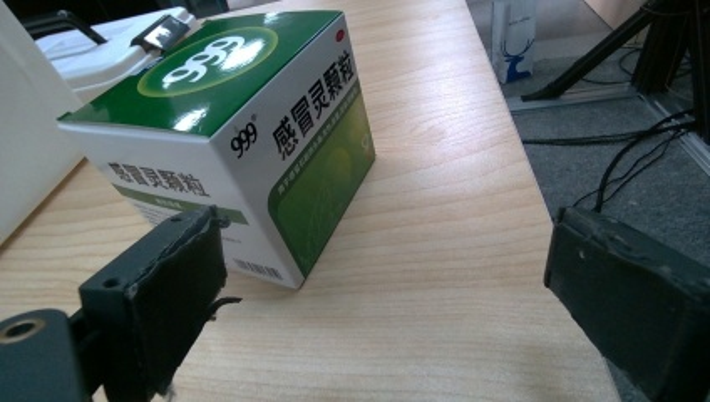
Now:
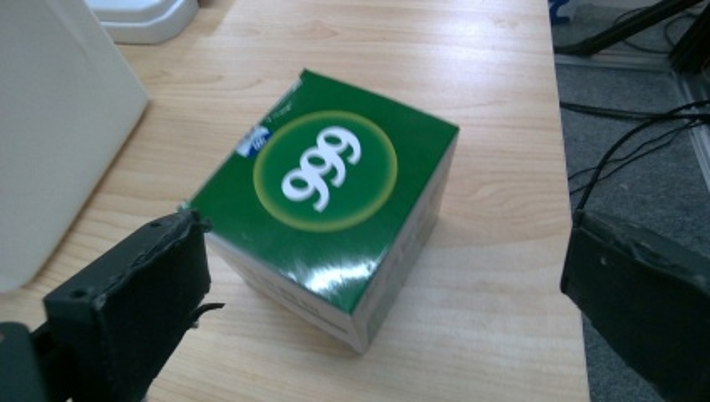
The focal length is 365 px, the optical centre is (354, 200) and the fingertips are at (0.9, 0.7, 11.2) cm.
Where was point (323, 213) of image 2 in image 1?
[197, 82]
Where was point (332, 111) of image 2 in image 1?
[225, 31]
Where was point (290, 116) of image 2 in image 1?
[186, 43]
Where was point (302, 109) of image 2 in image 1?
[198, 38]
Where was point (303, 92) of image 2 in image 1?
[203, 30]
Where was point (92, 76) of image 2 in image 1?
[35, 99]
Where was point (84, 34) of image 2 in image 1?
[26, 60]
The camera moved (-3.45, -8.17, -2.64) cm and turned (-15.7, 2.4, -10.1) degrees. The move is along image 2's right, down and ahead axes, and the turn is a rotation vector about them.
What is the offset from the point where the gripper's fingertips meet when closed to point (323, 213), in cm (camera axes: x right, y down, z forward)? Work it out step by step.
In image 1: (197, 82)
Lens distortion: small
Without the rotation = (197, 82) rotated by (15.7, -2.4, 10.1) degrees = (189, -80)
Shift in y = -80 - 213 = -293 px
Pixels from centre = -80 - 200 = -280 px
Depth = (focal length * move down - pixels from centre * move ahead) / shift = (365 * (-8.17) - (-280) * (-2.64)) / (-293) = (-2982.05 - 739.2) / (-293) = -3721.25 / (-293) = 12.7 cm
Right of the camera = (x - centre x) * depth / focal length = (323 - 354) * 12.7 / 365 = -1.1 cm
Down from the camera = (y - centre y) * depth / focal length = (213 - 200) * 12.7 / 365 = 0.5 cm
Offset = (right, down, depth) - fingertips = (-1.1, 0.5, 12.7) - (0.9, 0.7, 11.2) = (-2.0, -0.2, 1.5) cm
Between the fingers? maybe
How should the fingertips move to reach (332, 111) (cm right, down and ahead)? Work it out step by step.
In image 1: (225, 31)
Lens distortion: small
Without the rotation = (225, 31) rotated by (15.7, -2.4, 10.1) degrees = (228, -145)
Shift in y = -145 - 111 = -256 px
Pixels from centre = -145 - 200 = -345 px
Depth = (focal length * move down - pixels from centre * move ahead) / shift = (365 * (-8.17) - (-345) * (-2.64)) / (-256) = (-2982.05 - 910.8) / (-256) = -3892.85 / (-256) = 15.2 cm
Right of the camera = (x - centre x) * depth / focal length = (332 - 354) * 15.2 / 365 = -0.9 cm
Down from the camera = (y - centre y) * depth / focal length = (111 - 200) * 15.2 / 365 = -3.7 cm
Offset = (right, down, depth) - fingertips = (-0.9, -3.7, 15.2) - (0.9, 0.7, 11.2) = (-1.8, -4.4, 4.0) cm
Between the fingers? no
